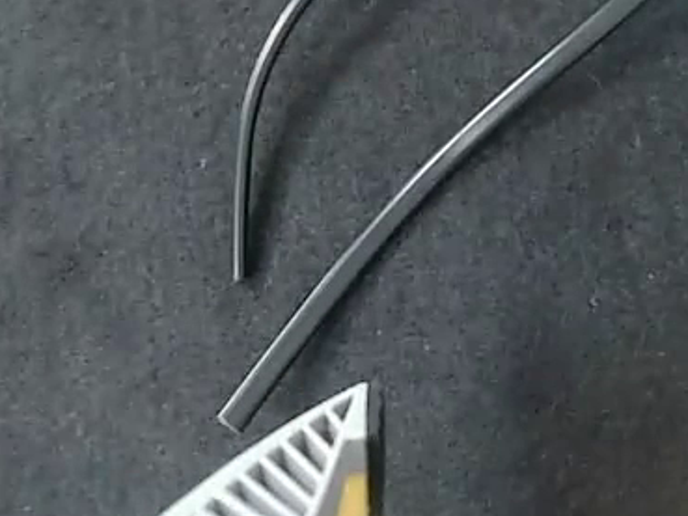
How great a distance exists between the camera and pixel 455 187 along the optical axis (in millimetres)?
168

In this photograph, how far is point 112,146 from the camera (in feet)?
0.654

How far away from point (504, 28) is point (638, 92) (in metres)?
0.031

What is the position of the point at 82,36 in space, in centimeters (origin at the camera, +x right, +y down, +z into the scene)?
(-6.2, -5.3, 21.1)

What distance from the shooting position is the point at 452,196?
0.551ft

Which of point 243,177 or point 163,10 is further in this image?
point 163,10

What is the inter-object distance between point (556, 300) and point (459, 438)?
3.1cm

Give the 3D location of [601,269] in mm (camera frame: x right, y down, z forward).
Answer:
(48, 2, 154)

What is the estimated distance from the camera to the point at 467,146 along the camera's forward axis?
16.8 centimetres

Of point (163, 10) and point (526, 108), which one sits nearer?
point (526, 108)

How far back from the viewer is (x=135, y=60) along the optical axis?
0.204 m

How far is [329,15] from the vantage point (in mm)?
189

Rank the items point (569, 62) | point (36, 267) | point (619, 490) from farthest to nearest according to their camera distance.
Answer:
point (36, 267) > point (569, 62) > point (619, 490)

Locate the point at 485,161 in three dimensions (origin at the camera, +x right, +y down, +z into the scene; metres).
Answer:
(0.028, -0.019, 0.168)

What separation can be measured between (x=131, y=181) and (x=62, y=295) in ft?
0.096

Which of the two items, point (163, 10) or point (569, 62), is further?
point (163, 10)

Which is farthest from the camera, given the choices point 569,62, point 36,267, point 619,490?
point 36,267

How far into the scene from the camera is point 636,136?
0.158 m

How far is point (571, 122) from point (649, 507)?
0.074 metres

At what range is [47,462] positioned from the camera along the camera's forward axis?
18.3 cm

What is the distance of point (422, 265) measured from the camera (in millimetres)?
166

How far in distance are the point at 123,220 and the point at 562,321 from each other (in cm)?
9.9

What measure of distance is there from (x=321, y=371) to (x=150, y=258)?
0.048 metres
